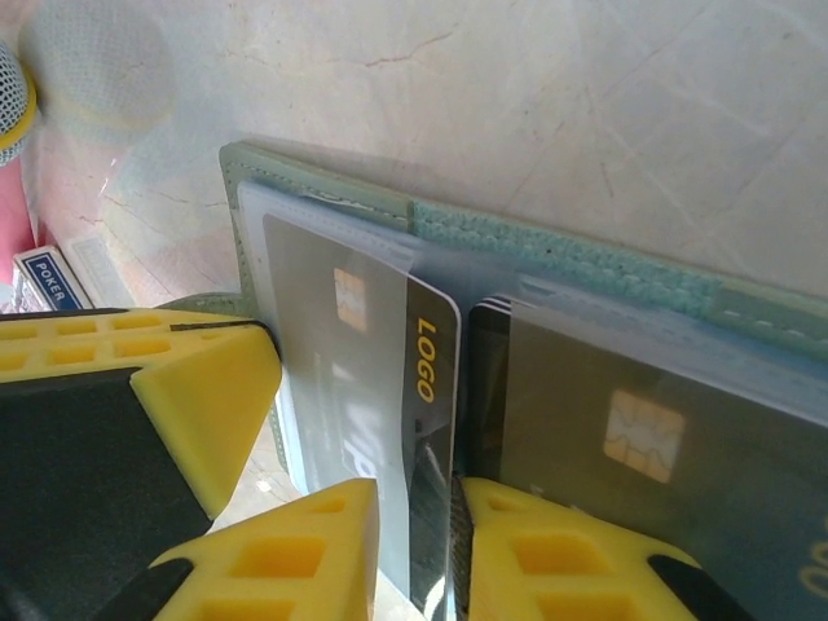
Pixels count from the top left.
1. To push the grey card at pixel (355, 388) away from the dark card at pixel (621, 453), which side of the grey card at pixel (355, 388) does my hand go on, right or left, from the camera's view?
right
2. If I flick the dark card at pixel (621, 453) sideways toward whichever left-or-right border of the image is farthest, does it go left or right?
left
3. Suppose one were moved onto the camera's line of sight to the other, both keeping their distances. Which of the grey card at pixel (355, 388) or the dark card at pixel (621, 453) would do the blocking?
the dark card
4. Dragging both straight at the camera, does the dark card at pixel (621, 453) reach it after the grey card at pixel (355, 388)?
no
